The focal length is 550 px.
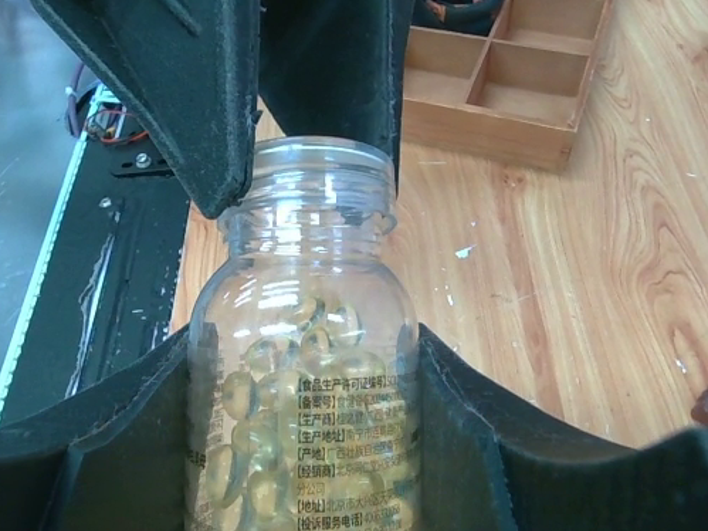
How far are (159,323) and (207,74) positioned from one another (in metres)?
0.34

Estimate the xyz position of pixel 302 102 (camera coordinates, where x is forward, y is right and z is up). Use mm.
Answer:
(144, -13, 43)

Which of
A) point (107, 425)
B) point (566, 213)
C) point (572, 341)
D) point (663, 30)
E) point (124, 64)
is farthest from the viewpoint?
point (663, 30)

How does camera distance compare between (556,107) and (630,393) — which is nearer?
(630,393)

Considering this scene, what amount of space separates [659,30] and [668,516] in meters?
0.61

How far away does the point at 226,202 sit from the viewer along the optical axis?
109mm

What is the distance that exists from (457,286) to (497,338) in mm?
49

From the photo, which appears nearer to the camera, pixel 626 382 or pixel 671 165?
pixel 626 382

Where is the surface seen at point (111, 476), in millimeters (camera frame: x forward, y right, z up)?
(77, -34, -30)

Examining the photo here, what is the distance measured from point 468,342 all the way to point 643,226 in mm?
164

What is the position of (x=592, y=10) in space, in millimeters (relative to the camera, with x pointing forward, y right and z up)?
(503, 215, 230)

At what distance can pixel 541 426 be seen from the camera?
80 millimetres

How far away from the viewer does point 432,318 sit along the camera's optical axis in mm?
396

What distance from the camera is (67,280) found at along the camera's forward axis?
443mm

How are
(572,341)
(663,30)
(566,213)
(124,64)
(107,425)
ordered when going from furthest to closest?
(663,30)
(566,213)
(572,341)
(124,64)
(107,425)

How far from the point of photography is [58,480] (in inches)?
2.43

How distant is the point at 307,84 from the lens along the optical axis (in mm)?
143

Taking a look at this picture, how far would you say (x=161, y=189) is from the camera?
486 mm

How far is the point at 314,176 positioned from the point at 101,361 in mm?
360

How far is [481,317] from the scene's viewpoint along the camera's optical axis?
0.39 metres

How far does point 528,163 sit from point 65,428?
1.423 ft

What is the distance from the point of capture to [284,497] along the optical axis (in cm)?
9.4

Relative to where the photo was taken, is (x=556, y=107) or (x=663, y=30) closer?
(x=556, y=107)
